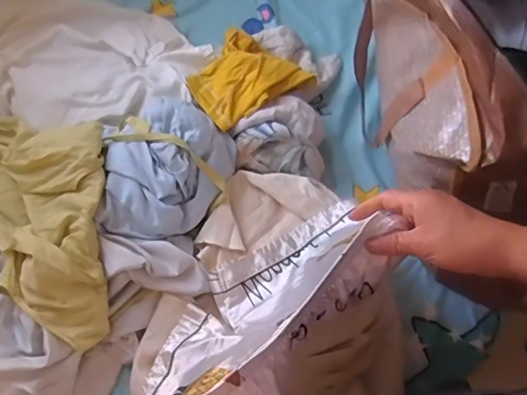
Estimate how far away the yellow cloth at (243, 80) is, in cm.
87.8
